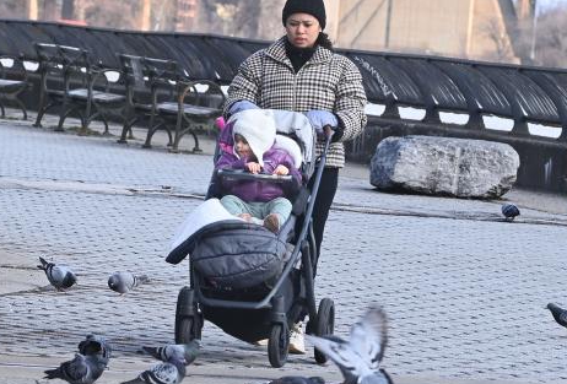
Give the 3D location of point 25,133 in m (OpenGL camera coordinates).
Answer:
(-3.40, 0.78, -54.04)

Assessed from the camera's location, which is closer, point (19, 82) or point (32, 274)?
point (32, 274)

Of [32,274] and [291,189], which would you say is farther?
[32,274]

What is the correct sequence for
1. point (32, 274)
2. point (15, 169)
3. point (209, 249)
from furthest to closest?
point (15, 169) → point (32, 274) → point (209, 249)

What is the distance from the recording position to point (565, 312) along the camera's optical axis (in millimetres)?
22672

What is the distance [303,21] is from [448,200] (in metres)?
21.2

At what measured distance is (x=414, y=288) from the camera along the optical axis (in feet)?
85.9

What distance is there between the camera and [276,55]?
2100 cm

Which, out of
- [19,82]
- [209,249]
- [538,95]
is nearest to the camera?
[209,249]

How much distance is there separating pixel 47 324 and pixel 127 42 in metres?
39.3

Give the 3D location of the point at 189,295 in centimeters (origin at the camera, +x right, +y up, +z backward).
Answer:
(-44, -49, -1941)

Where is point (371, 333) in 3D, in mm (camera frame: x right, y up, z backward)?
(362, -582, -16932)

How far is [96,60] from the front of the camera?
6100 centimetres

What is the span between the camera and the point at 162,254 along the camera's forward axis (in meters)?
27.9

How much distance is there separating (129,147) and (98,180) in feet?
36.7

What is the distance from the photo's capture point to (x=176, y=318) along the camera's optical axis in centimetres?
1971

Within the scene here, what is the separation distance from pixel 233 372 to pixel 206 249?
23.3 inches

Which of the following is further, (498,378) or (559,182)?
(559,182)

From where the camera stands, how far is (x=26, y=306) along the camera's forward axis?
73.2 ft

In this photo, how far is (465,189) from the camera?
4224 cm

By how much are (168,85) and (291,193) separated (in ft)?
111

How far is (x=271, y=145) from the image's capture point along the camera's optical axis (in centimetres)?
1984

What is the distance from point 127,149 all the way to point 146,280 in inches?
1003
